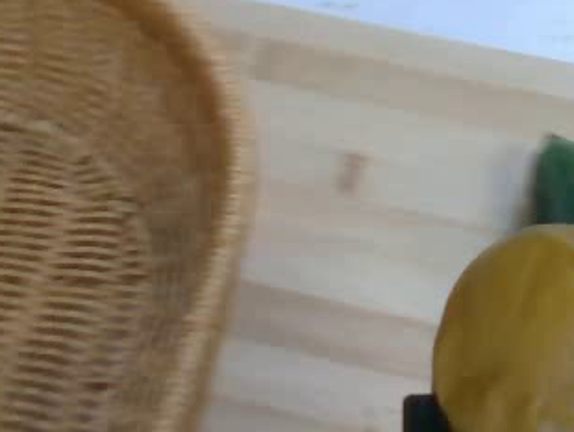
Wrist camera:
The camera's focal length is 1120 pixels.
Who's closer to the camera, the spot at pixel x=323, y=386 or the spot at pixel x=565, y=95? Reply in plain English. The spot at pixel x=323, y=386 is closest.
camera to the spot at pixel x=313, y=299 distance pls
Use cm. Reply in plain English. 43 cm.
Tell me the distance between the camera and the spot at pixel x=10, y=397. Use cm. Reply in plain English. 41 cm.
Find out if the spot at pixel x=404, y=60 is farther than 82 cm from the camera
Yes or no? No
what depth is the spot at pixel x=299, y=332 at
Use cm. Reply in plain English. Maybe 42 cm.
